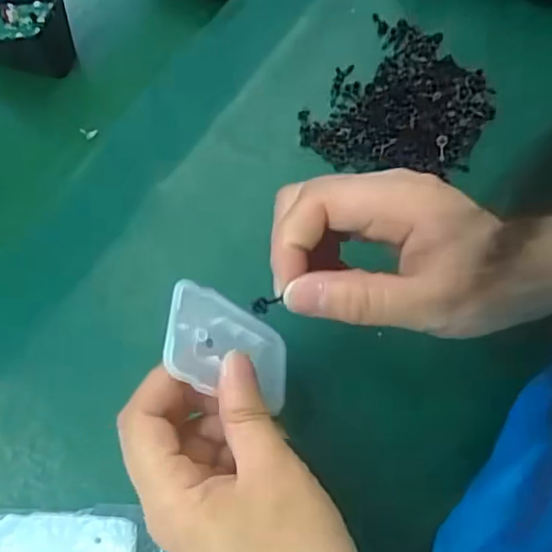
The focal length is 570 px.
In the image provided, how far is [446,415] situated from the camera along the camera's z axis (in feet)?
0.962

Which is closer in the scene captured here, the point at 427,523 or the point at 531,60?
the point at 427,523

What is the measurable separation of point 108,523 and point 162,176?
0.204 metres

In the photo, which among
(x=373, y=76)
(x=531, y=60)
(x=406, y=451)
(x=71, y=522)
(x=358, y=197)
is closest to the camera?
(x=358, y=197)

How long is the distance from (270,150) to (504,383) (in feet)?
0.651

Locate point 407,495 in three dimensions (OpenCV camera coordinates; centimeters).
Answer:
(6.6, 11.0, 27.9)

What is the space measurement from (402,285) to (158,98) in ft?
0.780

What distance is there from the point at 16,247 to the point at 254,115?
171mm

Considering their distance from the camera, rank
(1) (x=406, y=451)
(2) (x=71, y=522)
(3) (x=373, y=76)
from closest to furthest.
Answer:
(2) (x=71, y=522), (1) (x=406, y=451), (3) (x=373, y=76)

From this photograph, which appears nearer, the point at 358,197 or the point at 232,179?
the point at 358,197

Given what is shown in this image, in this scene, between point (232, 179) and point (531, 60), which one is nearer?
point (232, 179)

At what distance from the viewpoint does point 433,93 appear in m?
0.399

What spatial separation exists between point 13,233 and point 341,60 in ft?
0.810

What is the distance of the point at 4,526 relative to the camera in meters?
0.258

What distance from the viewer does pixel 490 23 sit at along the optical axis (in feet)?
1.540

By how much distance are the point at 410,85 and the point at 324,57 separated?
62mm

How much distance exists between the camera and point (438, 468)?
0.283 m

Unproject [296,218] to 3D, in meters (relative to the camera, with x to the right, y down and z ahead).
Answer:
(0.007, -0.021, 0.217)

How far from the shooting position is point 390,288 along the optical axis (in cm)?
21.7

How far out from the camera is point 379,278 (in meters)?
0.219

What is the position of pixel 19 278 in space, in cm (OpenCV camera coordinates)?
(-15.0, 0.2, 32.8)

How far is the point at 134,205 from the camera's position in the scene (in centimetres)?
34.9

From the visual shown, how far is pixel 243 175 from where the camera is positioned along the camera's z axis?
0.364 m
